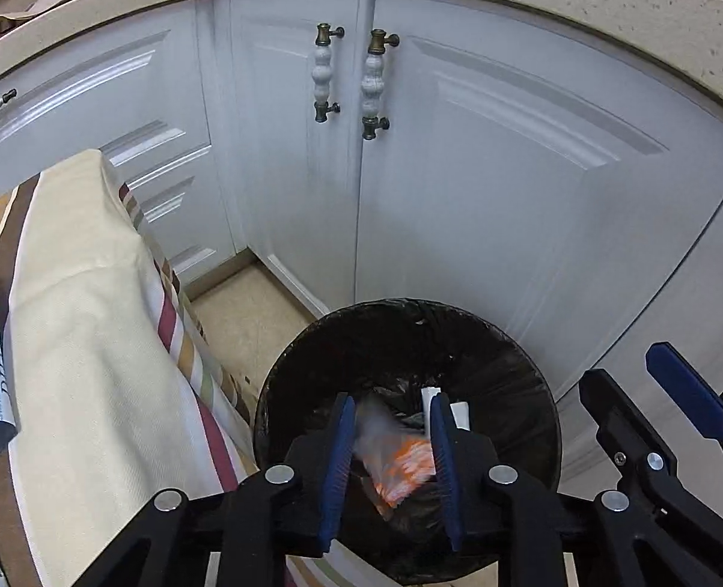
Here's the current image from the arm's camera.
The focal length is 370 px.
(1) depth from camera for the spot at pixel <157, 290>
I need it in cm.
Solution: Roughly 19.1 cm
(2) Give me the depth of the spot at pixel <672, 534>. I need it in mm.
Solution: Roughly 60 mm
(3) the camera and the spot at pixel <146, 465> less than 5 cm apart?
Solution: No
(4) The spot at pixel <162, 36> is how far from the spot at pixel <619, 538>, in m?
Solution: Roughly 0.726 m
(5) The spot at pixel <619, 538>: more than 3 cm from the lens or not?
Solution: Yes
